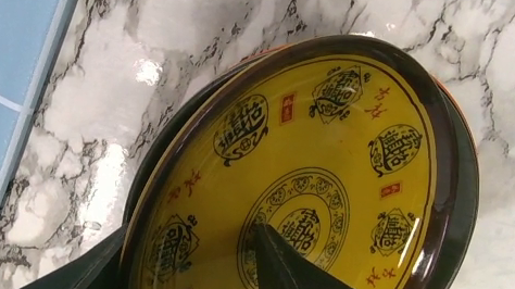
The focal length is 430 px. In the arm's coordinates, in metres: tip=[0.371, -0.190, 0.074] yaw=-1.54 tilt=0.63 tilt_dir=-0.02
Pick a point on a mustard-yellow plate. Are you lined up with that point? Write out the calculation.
Mustard-yellow plate: pixel (325, 142)
Going straight down, the gripper lands at: (195, 233)
Error right in the image ≈ 0.048 m
Error up in the image ≈ 0.030 m
Image right, in the arm's axes = (cos(yaw), sin(yaw)) = (cos(-1.54), sin(-1.54)) = (0.031, -1.000)
Image up, in the arm's axes = (-sin(yaw), cos(yaw)) = (1.000, 0.031)
Move = error right × image right + error up × image up = 0.048 × (0.031, -1.000) + 0.030 × (1.000, 0.031) = (0.031, -0.047) m
Target = tip + move = (0.371, -0.190) + (0.031, -0.047) = (0.402, -0.237) m
Length of the move = √(0.031² + (-0.047)²) = 0.056 m
Lined up (within 0.02 m)? 0.056 ≥ 0.02, so no
